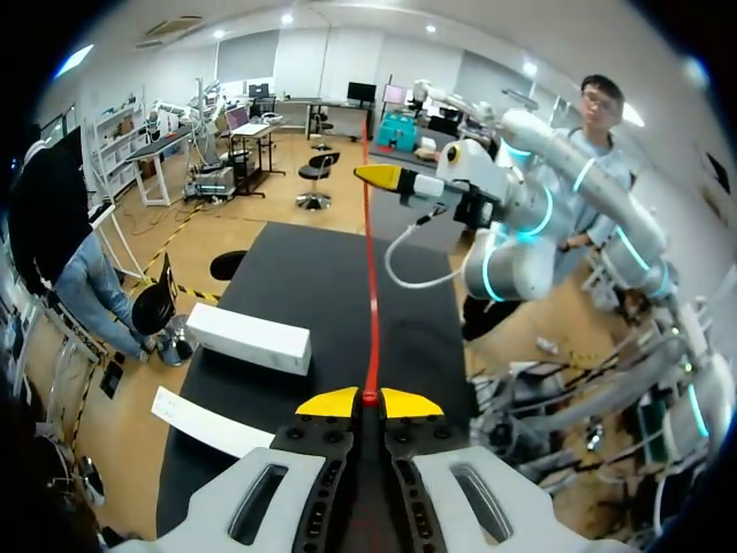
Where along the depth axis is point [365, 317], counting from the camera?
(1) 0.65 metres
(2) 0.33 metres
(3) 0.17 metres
(1) 0.65 metres
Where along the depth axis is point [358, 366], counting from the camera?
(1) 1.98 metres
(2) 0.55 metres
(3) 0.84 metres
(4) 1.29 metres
(2) 0.55 metres
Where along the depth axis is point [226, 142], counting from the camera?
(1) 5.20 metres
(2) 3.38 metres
(2) 3.38 metres
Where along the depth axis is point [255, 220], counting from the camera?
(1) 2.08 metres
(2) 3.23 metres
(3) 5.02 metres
(1) 2.08 metres
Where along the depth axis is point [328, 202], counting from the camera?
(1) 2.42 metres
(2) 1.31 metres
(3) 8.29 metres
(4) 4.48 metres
(1) 2.42 metres
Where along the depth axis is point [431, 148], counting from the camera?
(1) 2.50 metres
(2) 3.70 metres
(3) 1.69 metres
(3) 1.69 metres
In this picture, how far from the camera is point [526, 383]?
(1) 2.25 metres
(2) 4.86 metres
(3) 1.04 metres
(3) 1.04 metres
